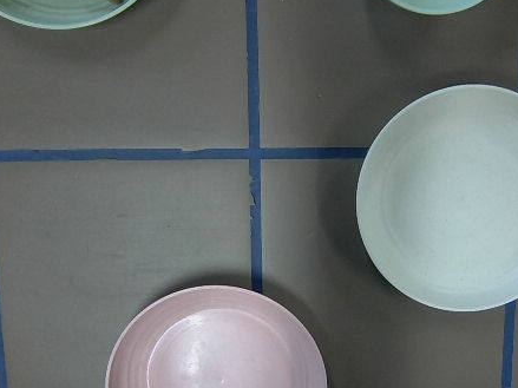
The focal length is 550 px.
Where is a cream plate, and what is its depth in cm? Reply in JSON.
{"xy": [469, 197], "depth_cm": 50.4}
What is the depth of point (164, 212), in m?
0.503
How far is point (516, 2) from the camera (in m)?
0.482
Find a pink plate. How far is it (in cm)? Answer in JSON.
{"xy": [217, 387], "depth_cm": 53.4}
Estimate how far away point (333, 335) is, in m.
0.530
